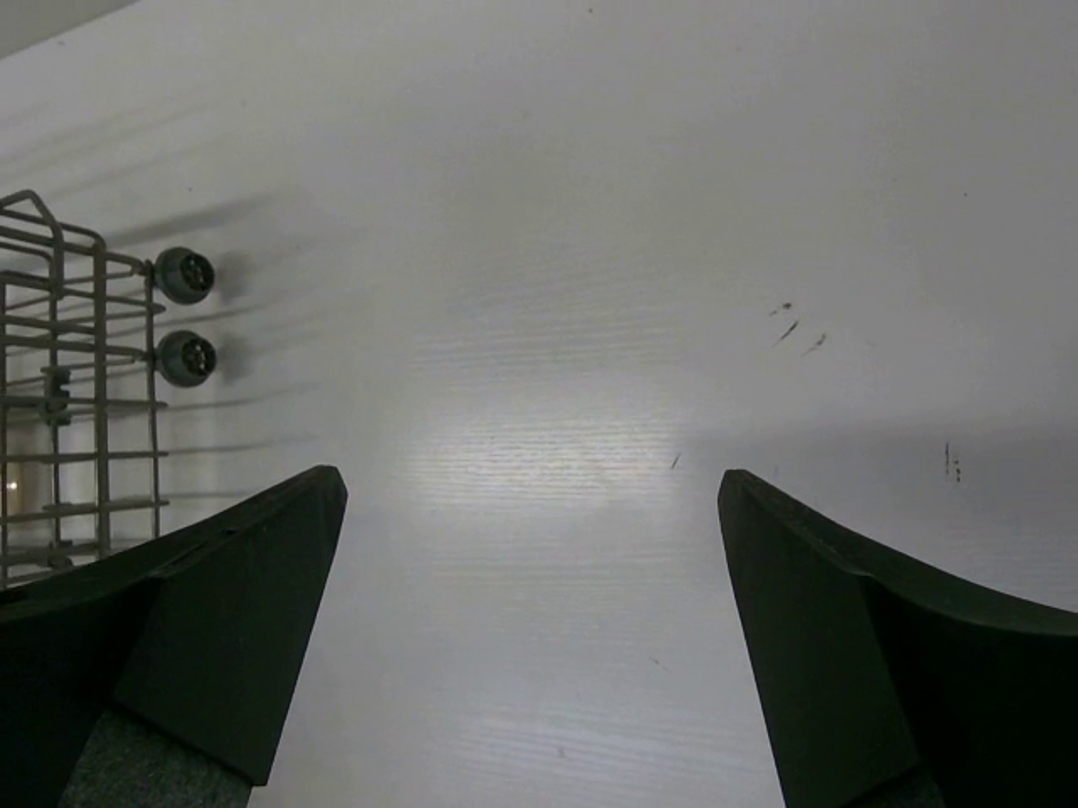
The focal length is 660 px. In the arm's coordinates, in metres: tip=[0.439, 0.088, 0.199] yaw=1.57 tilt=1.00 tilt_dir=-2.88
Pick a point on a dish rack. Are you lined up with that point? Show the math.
Dish rack: at (54, 352)
Where the gripper would land if lowered vertically: (689, 468)
Gap right in the picture: about -0.417 m
Gap up in the picture: about 0.073 m
Picture right, in the arm's axes = (cos(yaw), sin(yaw)) = (cos(1.57), sin(1.57)) = (0.001, 1.000)
Picture up, in the arm's axes = (-sin(yaw), cos(yaw)) = (-1.000, 0.001)
Move = gap right * picture right + gap up * picture up = -0.417 * (0.001, 1.000) + 0.073 * (-1.000, 0.001) = (-0.073, -0.417) m
New position = tip + move = (0.439, 0.088) + (-0.073, -0.417) = (0.366, -0.329) m
Length of the move = sqrt((-0.073)^2 + (-0.417)^2) = 0.423 m
Lined up (within 0.02 m)? 0.423 >= 0.02, so no
